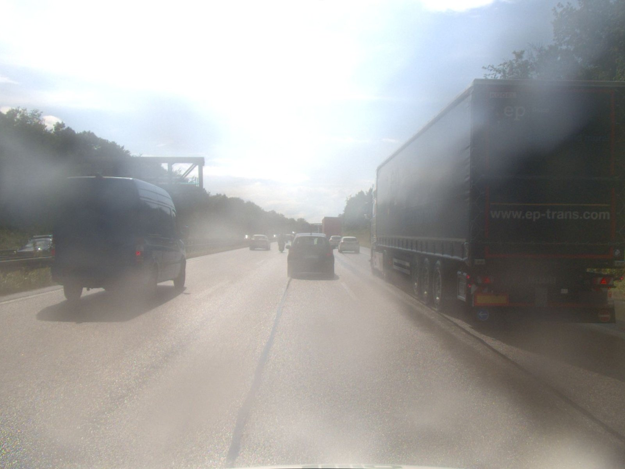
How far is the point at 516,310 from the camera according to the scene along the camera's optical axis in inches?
391

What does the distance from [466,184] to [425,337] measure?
259cm

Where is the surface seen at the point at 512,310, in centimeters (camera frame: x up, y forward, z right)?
(-114, 995, 316)

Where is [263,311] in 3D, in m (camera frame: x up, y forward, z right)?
(-1.54, 13.29, -1.02)

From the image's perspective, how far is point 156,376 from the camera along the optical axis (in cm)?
697

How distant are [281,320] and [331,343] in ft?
8.08

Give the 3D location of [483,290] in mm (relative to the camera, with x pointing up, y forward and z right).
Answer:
(-869, 10195, 2763)

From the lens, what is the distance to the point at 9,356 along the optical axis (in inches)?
310

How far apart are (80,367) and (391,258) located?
1407cm

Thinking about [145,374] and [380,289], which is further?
[380,289]

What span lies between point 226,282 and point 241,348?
1190 centimetres

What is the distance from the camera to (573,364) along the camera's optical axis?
25.7 ft

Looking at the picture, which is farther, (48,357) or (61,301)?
(61,301)

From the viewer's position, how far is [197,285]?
1948 cm

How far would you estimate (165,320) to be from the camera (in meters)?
11.4

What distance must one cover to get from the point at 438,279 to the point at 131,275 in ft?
20.9

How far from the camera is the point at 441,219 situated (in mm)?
12636

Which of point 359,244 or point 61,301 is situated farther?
point 359,244

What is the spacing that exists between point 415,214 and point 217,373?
31.6 feet

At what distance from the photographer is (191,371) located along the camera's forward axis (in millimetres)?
7226

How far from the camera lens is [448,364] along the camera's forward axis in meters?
7.73

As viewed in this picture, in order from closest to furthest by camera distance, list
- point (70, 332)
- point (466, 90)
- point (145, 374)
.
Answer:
point (145, 374), point (70, 332), point (466, 90)

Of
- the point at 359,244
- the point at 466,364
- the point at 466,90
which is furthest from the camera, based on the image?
the point at 359,244
